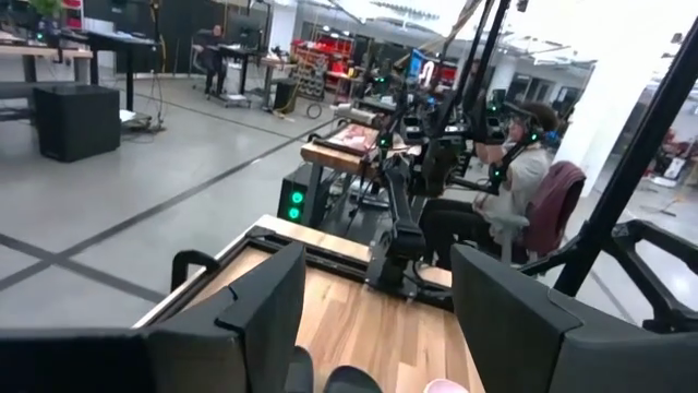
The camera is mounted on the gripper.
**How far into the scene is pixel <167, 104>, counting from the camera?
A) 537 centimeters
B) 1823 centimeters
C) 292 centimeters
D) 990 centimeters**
A

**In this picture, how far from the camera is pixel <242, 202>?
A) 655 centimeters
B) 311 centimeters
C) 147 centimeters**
B

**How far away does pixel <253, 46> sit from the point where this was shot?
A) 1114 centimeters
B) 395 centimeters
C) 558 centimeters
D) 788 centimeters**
C

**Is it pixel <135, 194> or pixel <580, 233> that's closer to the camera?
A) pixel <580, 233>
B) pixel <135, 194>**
A

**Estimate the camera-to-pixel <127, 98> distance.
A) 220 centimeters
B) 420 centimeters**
B

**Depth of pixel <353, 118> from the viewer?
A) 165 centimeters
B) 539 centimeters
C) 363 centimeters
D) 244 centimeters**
D

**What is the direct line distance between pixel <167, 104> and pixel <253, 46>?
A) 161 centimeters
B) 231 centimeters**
A

